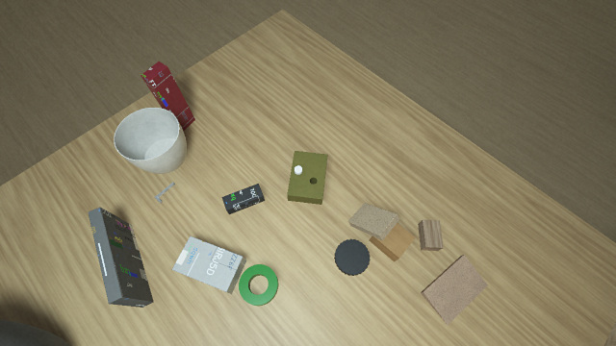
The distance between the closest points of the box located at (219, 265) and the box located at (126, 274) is 2.0 inches.
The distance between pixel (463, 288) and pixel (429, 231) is 4.1 inches.
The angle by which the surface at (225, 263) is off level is 0 degrees.
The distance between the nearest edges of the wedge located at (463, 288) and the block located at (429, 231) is 1.2 inches.
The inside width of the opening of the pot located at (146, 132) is 4.3 inches.
